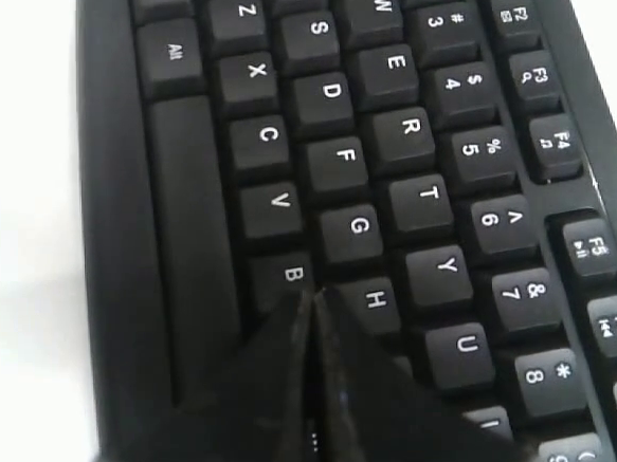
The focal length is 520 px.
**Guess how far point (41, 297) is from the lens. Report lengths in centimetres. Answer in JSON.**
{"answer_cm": 14.2}

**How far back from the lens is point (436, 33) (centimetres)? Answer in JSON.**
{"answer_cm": 14.3}

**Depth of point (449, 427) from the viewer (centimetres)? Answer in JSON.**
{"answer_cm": 6.4}

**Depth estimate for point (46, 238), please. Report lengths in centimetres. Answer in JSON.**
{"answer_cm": 14.6}

